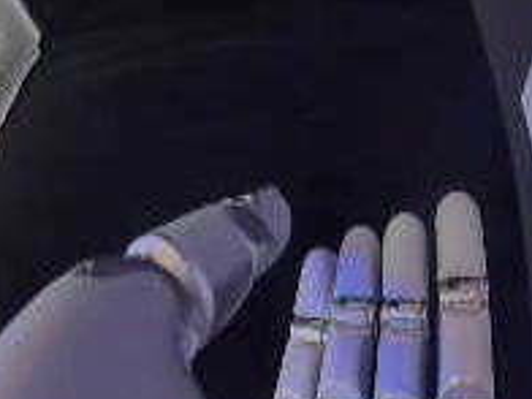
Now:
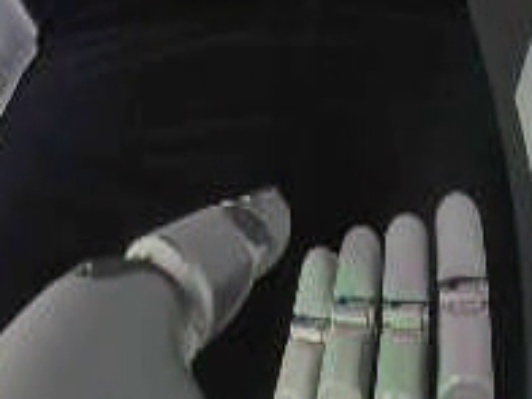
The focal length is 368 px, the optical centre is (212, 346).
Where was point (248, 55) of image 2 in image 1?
[249, 57]
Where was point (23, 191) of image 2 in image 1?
[24, 195]
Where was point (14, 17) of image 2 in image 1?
[16, 20]
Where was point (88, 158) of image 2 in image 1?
[89, 162]
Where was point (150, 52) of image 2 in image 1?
[151, 55]
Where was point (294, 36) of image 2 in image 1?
[296, 38]
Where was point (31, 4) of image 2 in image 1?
[32, 7]
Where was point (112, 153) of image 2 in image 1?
[113, 156]
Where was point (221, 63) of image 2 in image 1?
[222, 65]
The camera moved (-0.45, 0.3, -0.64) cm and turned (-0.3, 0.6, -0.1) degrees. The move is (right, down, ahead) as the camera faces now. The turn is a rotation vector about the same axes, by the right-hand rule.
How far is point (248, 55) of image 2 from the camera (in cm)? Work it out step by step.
Match in image 1: (249, 57)
Lens distortion: too large to triangulate
Depth ≈ 77.5 cm
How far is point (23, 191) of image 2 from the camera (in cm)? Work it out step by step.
Match in image 1: (24, 195)
Lens distortion: too large to triangulate
Depth ≈ 99.7 cm
